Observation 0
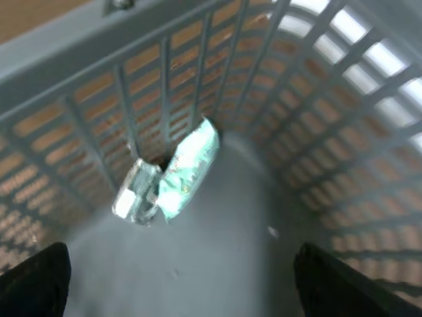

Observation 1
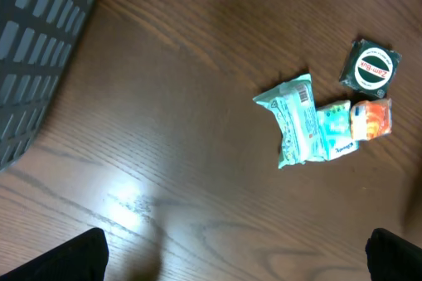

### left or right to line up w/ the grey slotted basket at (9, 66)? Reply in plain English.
Should be left.

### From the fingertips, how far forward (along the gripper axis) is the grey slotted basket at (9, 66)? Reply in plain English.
Looks like 136 millimetres.

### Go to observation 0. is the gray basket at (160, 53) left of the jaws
Yes.

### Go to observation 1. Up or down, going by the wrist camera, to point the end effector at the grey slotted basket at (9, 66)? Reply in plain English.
Up.

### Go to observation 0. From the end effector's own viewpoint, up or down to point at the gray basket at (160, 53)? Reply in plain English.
Go up to aim at the gray basket at (160, 53).

